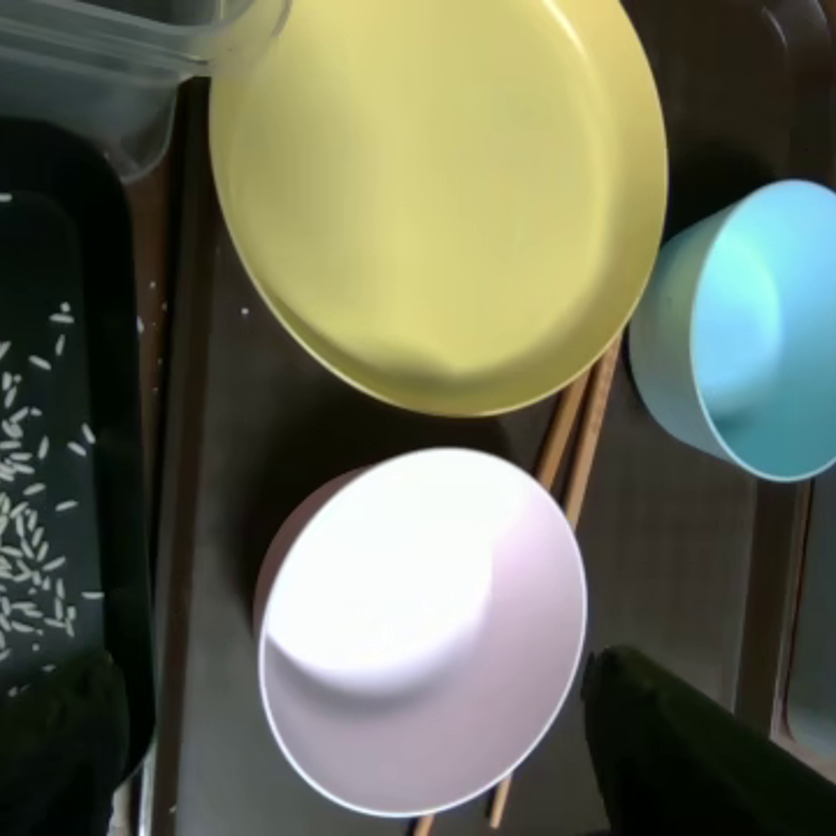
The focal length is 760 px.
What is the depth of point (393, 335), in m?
0.277
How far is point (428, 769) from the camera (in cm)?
25.9
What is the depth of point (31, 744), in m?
0.073
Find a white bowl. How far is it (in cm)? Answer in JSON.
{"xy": [423, 577], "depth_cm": 28.5}
